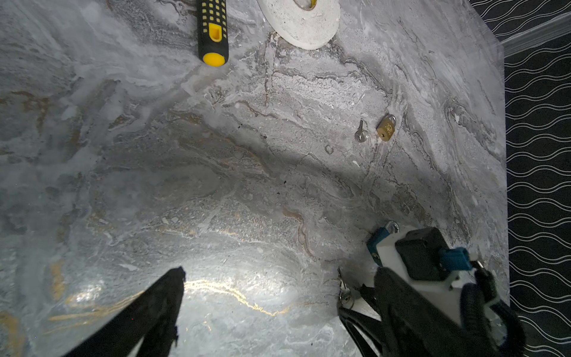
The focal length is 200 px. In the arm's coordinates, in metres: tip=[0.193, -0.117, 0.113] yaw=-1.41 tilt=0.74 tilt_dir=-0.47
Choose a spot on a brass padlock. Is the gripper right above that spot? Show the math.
Brass padlock: at (385, 129)
Going straight down, the gripper lands at: (225, 237)
Gap right in the image ≈ 0.227 m
Gap up in the image ≈ 0.123 m
Image right, in the arm's axes = (cos(yaw), sin(yaw)) = (cos(-1.41), sin(-1.41)) = (0.160, -0.987)
Image up, in the arm's axes = (-sin(yaw), cos(yaw)) = (0.987, 0.160)
Move = gap right × image right + gap up × image up = 0.227 × (0.160, -0.987) + 0.123 × (0.987, 0.160) = (0.158, -0.204) m
Goal = tip + move = (0.193, -0.117) + (0.158, -0.204) = (0.351, -0.321) m
Length of the move = √(0.158² + (-0.204)²) = 0.258 m
Lined up (within 0.02 m)? 0.258 ≥ 0.02, so no
